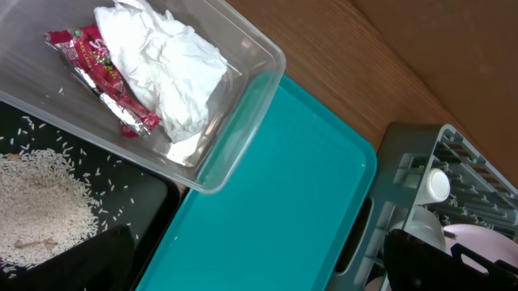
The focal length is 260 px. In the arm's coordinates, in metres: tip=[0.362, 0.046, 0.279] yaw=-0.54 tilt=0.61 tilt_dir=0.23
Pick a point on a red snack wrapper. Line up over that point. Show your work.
Red snack wrapper: pixel (82, 43)
Where the gripper would land: (169, 168)
Offset right in the image: about -0.085 m
Offset up in the image: about 0.133 m
Image right, in the arm's axes = (cos(yaw), sin(yaw)) = (cos(-0.54), sin(-0.54)) = (0.858, -0.514)
Image up, in the arm's axes = (-sin(yaw), cos(yaw)) = (0.514, 0.858)
Move = offset right * image right + offset up * image up = -0.085 * (0.858, -0.514) + 0.133 * (0.514, 0.858) = (-0.005, 0.158) m
New position = tip + move = (0.362, 0.046) + (-0.005, 0.158) = (0.357, 0.204) m
Length of the move = sqrt((-0.005)^2 + 0.158^2) = 0.158 m
Lined up before moving (within 0.02 m)? 0.158 >= 0.02, so no
